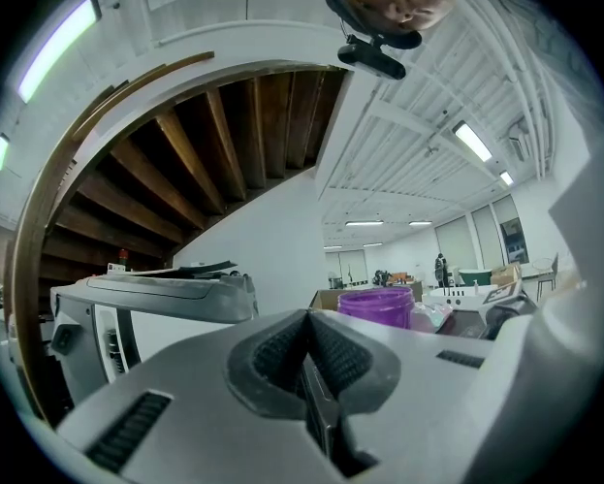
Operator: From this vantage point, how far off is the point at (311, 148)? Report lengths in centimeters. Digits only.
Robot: 163.0
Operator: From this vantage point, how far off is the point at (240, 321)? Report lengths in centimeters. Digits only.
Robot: 31.7
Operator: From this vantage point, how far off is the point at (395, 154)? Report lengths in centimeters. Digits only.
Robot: 176.3
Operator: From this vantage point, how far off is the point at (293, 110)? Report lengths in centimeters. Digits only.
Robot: 98.5
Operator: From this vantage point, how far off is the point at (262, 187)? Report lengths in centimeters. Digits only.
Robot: 159.7
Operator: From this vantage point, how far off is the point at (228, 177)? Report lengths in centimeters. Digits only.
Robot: 113.5
